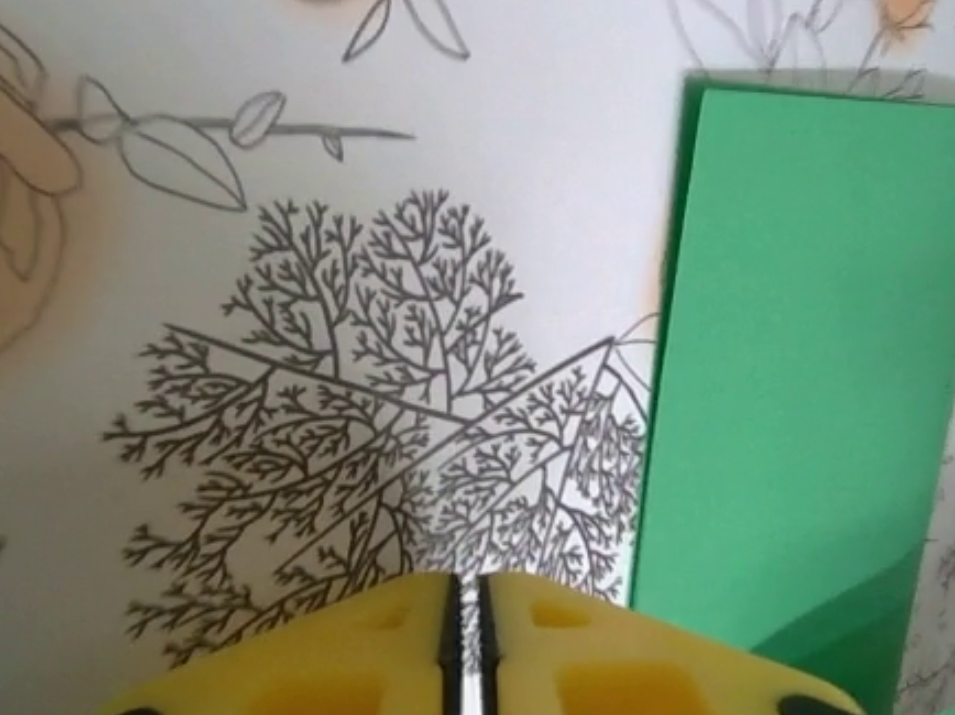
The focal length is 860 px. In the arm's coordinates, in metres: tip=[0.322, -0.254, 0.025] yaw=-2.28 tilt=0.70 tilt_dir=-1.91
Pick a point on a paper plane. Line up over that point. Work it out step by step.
Paper plane: at (821, 364)
Going straight down, the gripper lands at: (430, 581)
Error right in the image: about 0.079 m
Error up in the image: about 0.011 m
Image right, in the arm's axes = (cos(yaw), sin(yaw)) = (cos(-2.28), sin(-2.28)) = (-0.651, -0.759)
Image up, in the arm's axes = (-sin(yaw), cos(yaw)) = (0.759, -0.651)
Move = error right * image right + error up * image up = 0.079 * (-0.651, -0.759) + 0.011 * (0.759, -0.651) = (-0.043, -0.067) m
New position = tip + move = (0.322, -0.254) + (-0.043, -0.067) = (0.279, -0.321) m
Length of the move = sqrt((-0.043)^2 + (-0.067)^2) = 0.080 m
Already lined up (within 0.02 m)? 0.080 >= 0.02, so no
